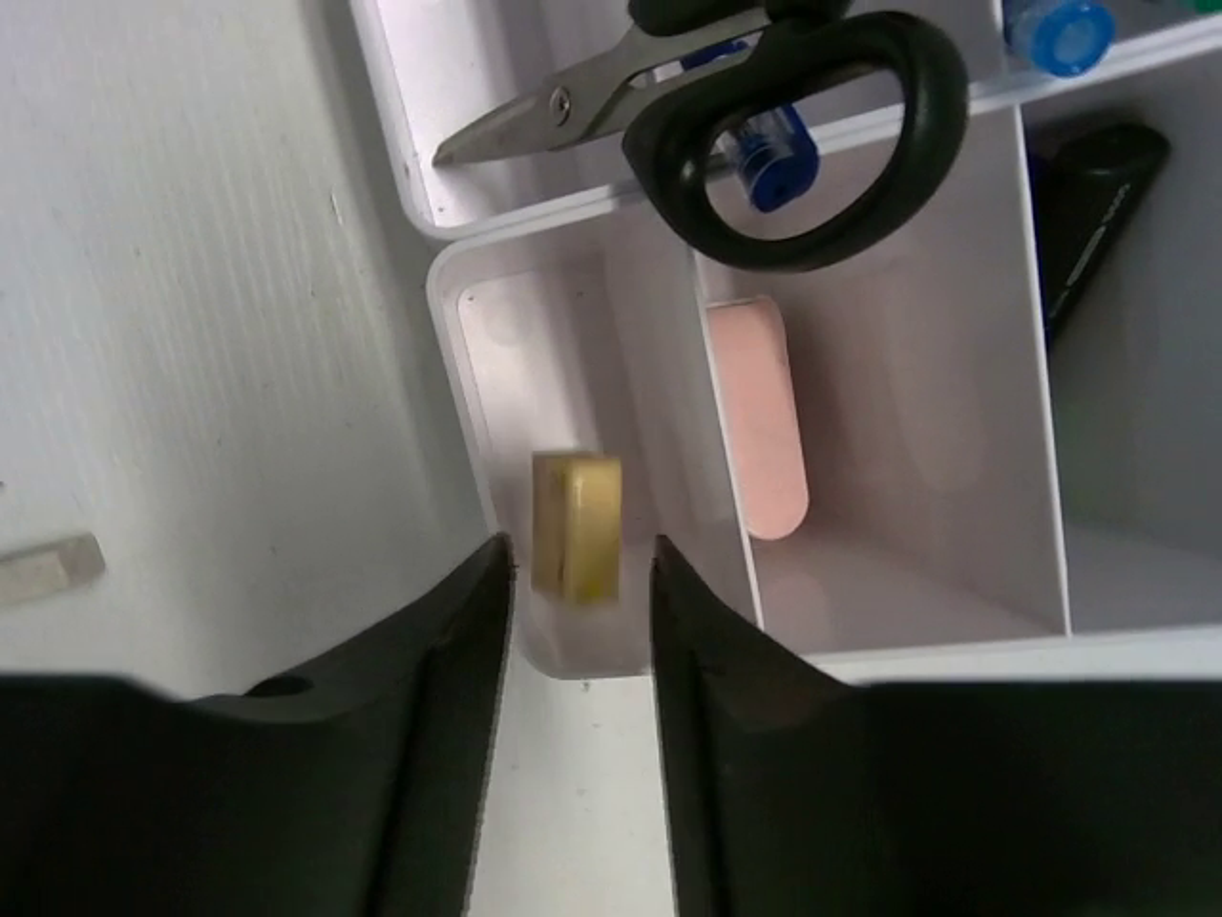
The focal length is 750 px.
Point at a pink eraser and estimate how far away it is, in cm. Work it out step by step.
Position in the image: (745, 329)
Edges: (742, 303), (778, 537)
Apparent size = √((778 - 742)² + (537 - 303)²) = 237 px
True size ≈ 6.3 cm
Depth = focal length · true size / apparent size = 750 · 6.3 / 237 = 19.9 cm
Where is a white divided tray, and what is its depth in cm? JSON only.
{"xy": [447, 58], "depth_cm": 20.3}
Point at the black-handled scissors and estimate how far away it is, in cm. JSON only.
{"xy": [808, 52], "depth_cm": 9.2}
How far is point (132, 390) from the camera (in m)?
0.207
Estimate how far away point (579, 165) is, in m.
0.210
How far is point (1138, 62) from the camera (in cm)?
11.1
